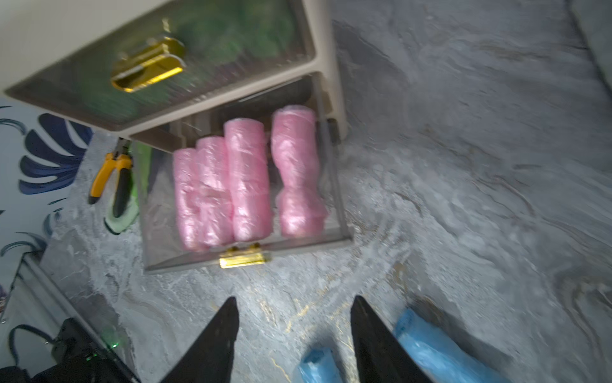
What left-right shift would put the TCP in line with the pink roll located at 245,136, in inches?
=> 1.9 in to the left
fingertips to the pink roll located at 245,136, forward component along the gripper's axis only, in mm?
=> 130 mm
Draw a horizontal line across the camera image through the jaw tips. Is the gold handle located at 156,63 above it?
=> yes
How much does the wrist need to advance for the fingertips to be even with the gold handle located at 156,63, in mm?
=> 69 mm
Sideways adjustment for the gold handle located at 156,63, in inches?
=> 3.0 in to the left
